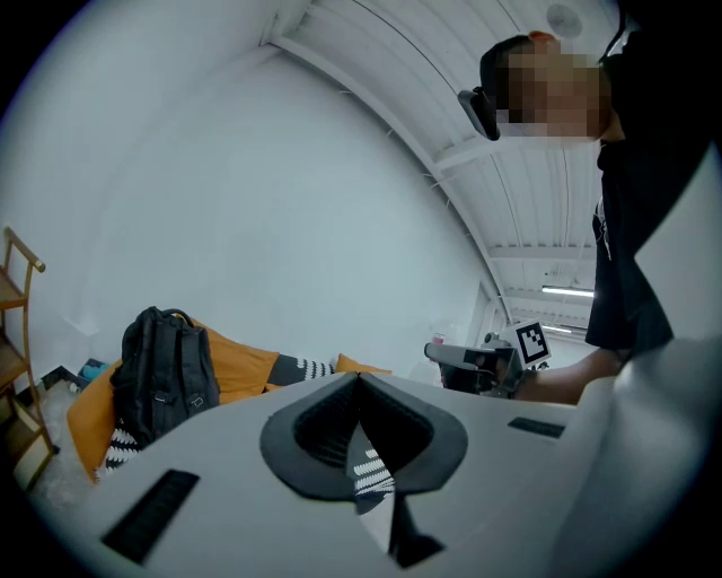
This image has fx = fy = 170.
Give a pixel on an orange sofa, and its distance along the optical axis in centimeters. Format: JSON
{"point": [244, 373], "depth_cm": 61}
